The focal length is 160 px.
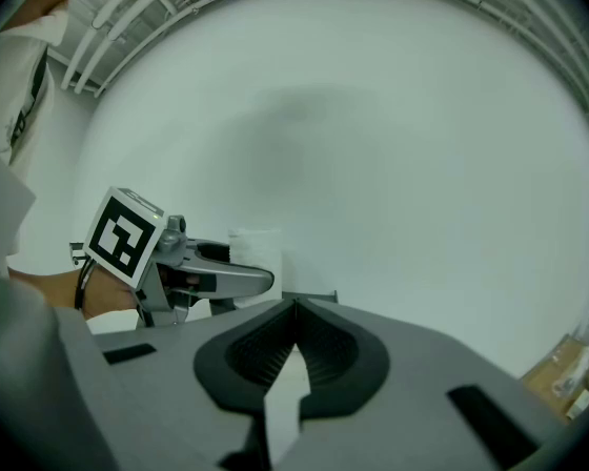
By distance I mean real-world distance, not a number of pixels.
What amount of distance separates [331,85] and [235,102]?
0.693 ft

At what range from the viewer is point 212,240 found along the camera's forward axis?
28.5cm

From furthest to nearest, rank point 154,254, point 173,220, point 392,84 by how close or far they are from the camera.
point 392,84 → point 173,220 → point 154,254

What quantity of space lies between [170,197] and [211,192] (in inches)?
5.02

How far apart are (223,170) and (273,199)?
122mm

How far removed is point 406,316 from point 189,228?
0.442 metres

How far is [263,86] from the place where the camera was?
256 mm

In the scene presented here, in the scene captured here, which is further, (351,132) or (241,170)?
(241,170)

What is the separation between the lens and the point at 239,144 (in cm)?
26.9

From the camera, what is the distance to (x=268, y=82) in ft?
0.831

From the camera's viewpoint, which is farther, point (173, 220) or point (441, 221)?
point (441, 221)

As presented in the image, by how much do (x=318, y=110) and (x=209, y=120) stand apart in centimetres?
24.5

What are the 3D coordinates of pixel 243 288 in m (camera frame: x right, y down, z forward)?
(-0.052, 0.055, 0.157)

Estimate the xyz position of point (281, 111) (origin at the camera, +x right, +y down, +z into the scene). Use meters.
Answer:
(-0.026, -0.235, 0.251)

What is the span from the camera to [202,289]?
5.73 inches

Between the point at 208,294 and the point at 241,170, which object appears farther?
the point at 241,170

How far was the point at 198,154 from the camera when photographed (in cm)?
28.9

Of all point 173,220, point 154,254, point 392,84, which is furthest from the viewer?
point 392,84

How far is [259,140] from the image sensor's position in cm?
26.1

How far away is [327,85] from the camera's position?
0.232m

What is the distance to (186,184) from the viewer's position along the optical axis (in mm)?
296

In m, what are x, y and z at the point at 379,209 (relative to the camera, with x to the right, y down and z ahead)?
(0.133, -0.039, 0.230)

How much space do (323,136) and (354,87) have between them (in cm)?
13.6
